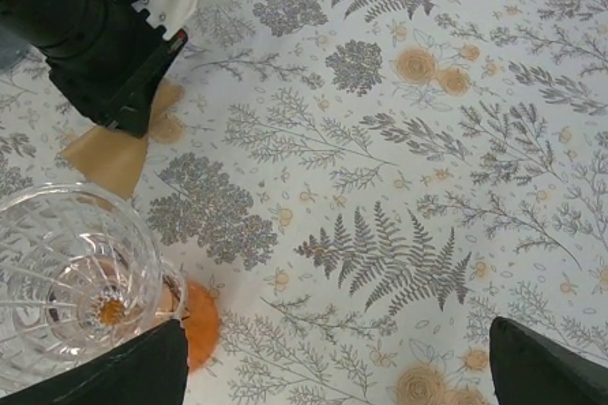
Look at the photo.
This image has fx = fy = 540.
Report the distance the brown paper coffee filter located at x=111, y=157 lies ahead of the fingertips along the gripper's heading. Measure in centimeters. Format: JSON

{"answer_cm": 28.6}

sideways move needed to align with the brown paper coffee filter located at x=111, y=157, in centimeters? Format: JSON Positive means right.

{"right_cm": -19.6}

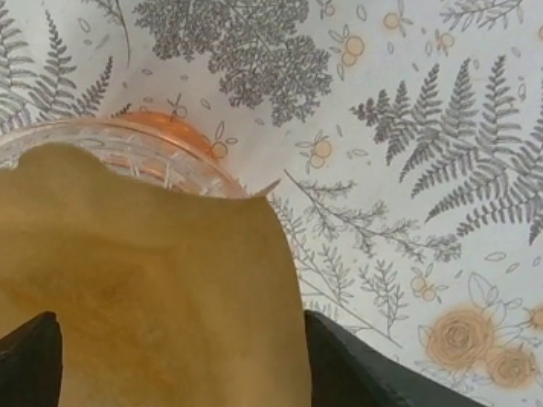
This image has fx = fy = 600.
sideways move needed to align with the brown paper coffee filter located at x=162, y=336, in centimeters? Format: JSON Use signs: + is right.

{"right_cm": -0.3}

